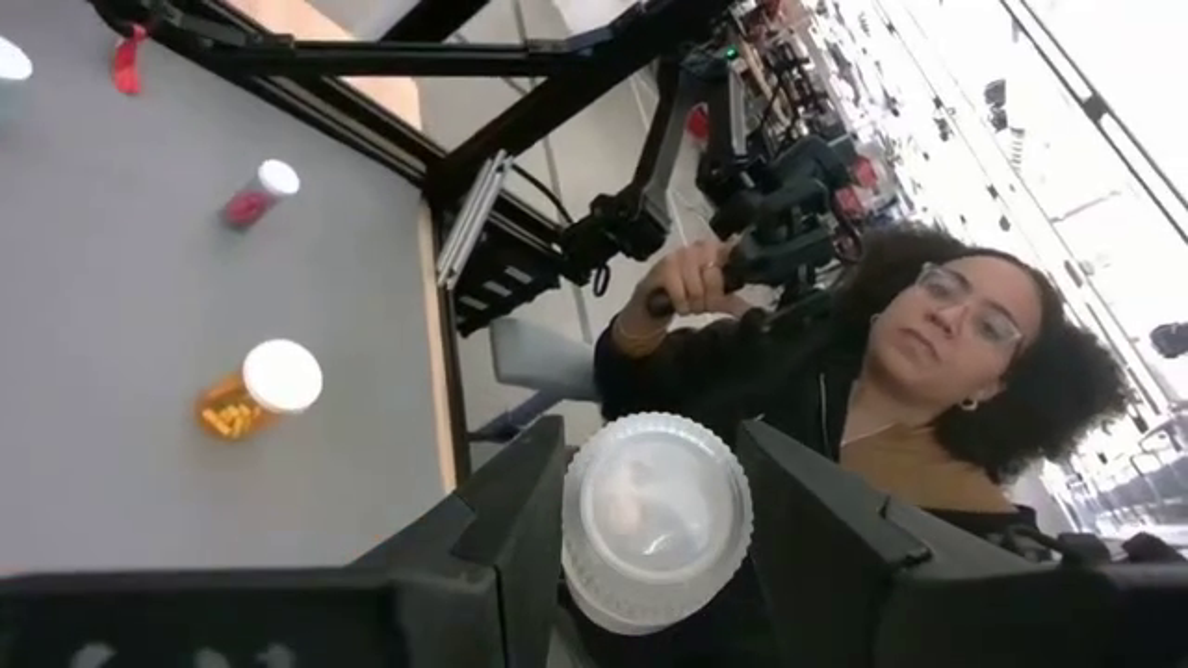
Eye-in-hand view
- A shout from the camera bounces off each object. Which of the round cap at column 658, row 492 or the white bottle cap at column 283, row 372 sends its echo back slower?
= the white bottle cap
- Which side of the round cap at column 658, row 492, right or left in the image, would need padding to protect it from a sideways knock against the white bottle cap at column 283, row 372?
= left
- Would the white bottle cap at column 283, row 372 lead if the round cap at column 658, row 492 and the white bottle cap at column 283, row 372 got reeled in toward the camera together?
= no
